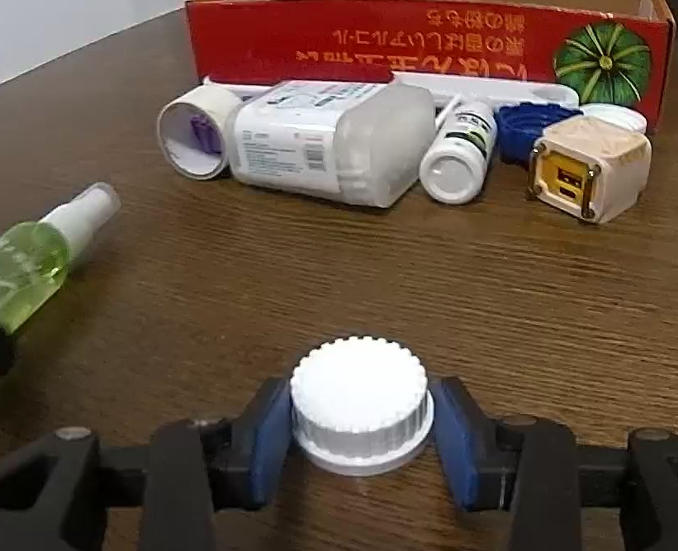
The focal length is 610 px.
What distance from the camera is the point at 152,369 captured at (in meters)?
0.200

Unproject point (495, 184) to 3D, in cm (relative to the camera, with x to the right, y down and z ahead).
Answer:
(7.5, -4.3, 28.7)

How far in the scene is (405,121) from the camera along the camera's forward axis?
0.262 metres

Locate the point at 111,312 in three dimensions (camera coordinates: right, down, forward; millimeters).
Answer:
(-88, 15, 227)

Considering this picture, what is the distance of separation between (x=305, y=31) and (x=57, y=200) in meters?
0.187

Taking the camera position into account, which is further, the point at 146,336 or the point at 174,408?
the point at 146,336

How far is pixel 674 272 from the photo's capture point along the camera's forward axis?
0.721 ft

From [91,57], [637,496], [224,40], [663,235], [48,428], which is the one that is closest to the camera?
[637,496]

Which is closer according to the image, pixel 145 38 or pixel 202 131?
pixel 202 131

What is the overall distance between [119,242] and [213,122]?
7.4cm

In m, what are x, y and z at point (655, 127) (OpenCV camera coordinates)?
(0.192, -0.089, 0.332)

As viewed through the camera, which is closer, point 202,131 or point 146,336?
point 146,336

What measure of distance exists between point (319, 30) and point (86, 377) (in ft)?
0.881

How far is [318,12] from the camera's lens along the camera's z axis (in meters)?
0.364

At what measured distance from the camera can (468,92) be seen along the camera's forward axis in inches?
13.38

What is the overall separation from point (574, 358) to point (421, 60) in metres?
0.239

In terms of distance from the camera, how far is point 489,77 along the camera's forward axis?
353mm

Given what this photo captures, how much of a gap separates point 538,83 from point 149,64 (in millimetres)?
371

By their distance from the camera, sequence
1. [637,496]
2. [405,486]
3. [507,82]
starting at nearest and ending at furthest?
[637,496] → [405,486] → [507,82]

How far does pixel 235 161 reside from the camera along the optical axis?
11.43 inches

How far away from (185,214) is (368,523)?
0.610ft

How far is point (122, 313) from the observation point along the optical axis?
0.741 feet

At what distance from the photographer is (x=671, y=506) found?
0.219 ft
